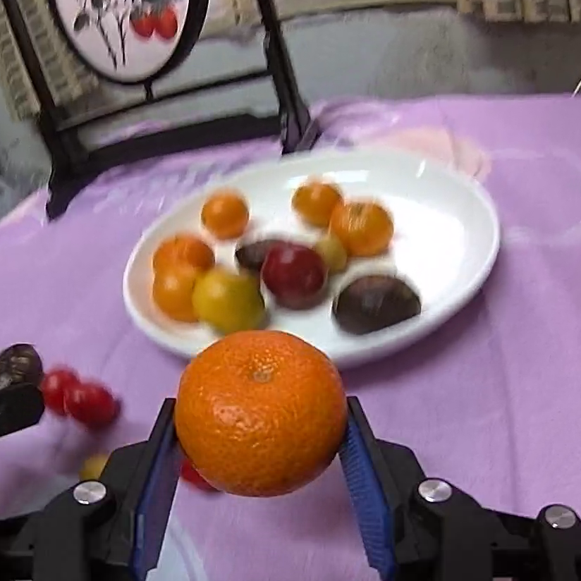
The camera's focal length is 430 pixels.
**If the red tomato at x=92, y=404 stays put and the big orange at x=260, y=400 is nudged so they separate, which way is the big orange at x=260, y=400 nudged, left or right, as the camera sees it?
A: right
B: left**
A

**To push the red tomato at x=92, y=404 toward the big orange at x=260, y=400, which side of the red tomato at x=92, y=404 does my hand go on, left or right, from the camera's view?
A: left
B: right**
A

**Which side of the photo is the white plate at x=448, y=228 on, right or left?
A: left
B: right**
B

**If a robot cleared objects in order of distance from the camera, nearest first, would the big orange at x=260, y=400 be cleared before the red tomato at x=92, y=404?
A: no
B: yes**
B

